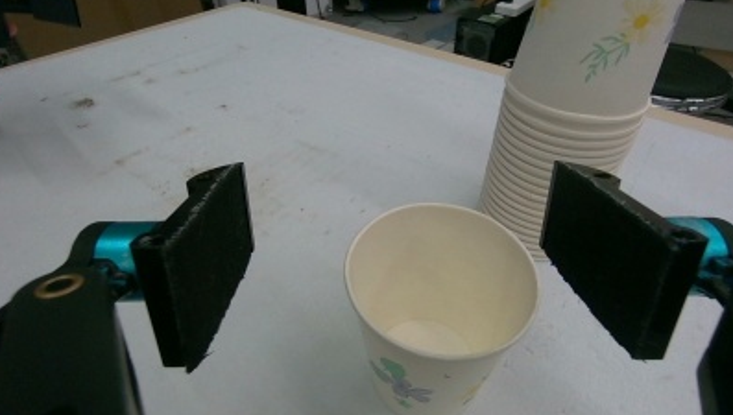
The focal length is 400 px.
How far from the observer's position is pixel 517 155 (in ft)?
0.74

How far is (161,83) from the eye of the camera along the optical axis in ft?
1.53

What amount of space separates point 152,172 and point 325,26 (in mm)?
386

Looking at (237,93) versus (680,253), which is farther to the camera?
(237,93)

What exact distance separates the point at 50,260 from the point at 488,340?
0.28 meters

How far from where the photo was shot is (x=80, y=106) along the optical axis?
1.410 ft

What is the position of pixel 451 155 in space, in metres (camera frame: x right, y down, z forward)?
(0.073, -0.044, 0.344)

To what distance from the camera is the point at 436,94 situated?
43.1 centimetres

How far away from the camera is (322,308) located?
231mm

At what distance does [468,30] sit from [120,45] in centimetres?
134.2

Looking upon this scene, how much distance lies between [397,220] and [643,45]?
0.424ft

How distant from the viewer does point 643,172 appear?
32.3cm

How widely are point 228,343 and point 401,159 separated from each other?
7.87 inches

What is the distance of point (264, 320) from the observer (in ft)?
0.74

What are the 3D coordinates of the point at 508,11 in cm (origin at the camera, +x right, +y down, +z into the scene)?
(56.1, -77.3, 157.6)

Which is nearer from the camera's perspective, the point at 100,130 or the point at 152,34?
the point at 100,130

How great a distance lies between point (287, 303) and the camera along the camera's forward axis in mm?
234

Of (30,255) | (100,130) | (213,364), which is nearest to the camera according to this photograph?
(213,364)

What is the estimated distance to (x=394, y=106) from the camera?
41.4 cm

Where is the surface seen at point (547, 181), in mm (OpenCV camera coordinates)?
(99, -14, 219)

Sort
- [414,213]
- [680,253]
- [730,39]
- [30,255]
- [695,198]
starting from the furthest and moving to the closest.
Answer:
[730,39]
[695,198]
[30,255]
[414,213]
[680,253]

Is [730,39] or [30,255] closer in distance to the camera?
[30,255]

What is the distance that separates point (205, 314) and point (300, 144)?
0.963 feet
